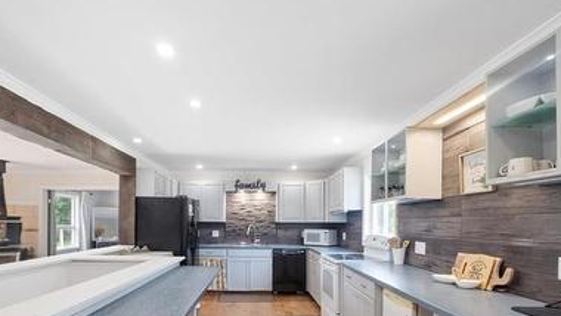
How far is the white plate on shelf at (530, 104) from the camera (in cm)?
165.4
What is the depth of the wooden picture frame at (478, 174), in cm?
231.8
